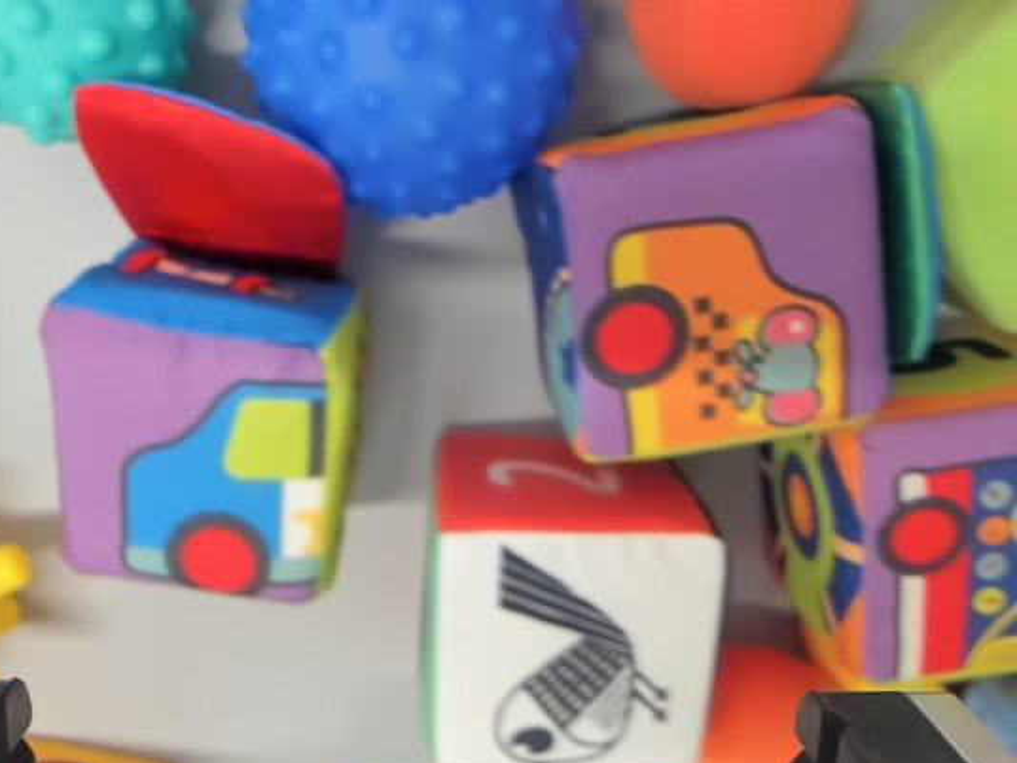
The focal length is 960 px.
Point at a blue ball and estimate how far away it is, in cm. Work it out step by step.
Location: (430, 99)
Opposite edges: (264, 107), (565, 107)
Apparent span = 565 - 264 = 301 px
Physical span ≈ 7.5 cm
Distance from the camera = focal length · physical span / apparent span = 960 · 7.5 / 301 = 23.9 cm
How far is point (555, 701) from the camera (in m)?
0.272
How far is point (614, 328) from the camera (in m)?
0.234
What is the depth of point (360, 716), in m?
0.364
